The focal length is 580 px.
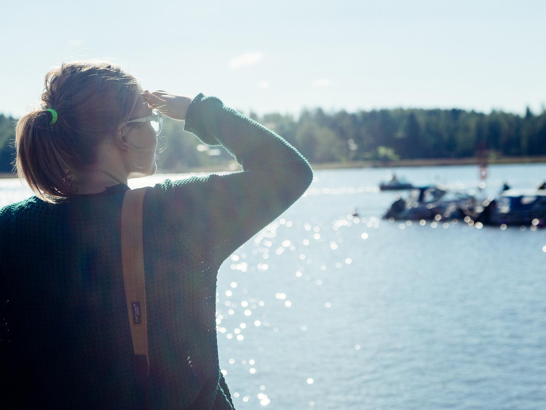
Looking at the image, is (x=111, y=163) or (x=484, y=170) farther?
(x=484, y=170)

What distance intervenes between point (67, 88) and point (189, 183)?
366 millimetres

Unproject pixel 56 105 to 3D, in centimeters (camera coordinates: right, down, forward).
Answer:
(-51, -24, 138)

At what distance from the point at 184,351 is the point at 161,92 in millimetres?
686

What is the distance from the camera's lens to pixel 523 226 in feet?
124

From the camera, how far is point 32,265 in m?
1.36

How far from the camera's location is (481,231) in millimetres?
37309

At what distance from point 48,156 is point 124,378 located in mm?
553

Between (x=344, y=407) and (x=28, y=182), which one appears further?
(x=344, y=407)

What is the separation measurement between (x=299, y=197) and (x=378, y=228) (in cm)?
4161

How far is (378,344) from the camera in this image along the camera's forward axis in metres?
15.6

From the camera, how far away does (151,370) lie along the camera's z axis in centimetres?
136

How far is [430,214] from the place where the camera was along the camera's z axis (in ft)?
142

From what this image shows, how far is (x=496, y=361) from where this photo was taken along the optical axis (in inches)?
546

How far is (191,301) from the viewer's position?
1.41 meters

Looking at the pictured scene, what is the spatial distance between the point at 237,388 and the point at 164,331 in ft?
40.0

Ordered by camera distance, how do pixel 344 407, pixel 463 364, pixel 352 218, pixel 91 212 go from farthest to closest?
pixel 352 218 > pixel 463 364 > pixel 344 407 > pixel 91 212

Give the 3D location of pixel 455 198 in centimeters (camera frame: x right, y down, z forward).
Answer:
(1363, -47, 4401)

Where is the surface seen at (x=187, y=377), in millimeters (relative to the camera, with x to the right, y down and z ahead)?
(-206, 413, 1398)

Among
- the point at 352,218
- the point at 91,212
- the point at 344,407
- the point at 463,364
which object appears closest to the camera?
the point at 91,212

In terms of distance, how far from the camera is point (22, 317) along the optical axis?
54.1 inches

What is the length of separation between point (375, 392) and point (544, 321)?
24.5 feet

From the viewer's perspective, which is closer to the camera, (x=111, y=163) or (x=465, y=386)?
(x=111, y=163)
